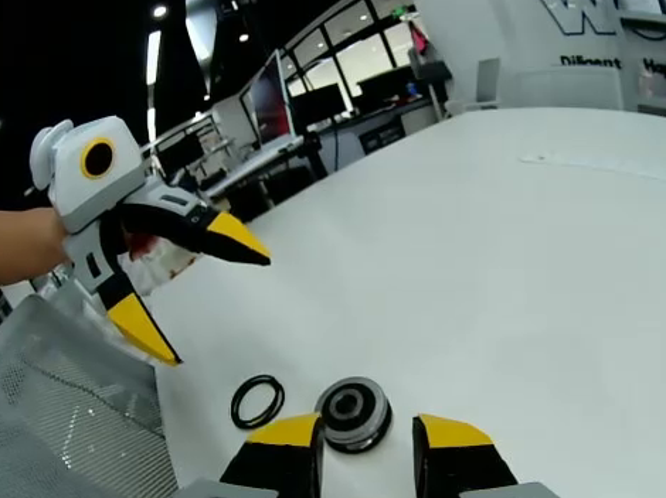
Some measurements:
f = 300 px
The spot at (608, 317) is how far from the camera?
(A) 27 mm (B) 58 mm (C) 127 mm (D) 276 mm
Answer: C
what depth is the spot at (366, 236) at
(A) 348 mm (B) 601 mm
Answer: A
Which is nearer to the camera, would you say: the spot at (323, 51) or the spot at (591, 344)?
(A) the spot at (323, 51) (B) the spot at (591, 344)
Answer: B
I'd like the distance from the camera to the spot at (516, 33).
(A) 2535 mm (B) 4820 mm (C) 1333 mm
Answer: C
How far away from the viewer does the spot at (595, 406) sit?
(A) 91 mm (B) 149 mm
Answer: A
Depth estimate for the spot at (206, 328), please.
(A) 315 mm (B) 543 mm (C) 1612 mm (D) 935 mm
Answer: A
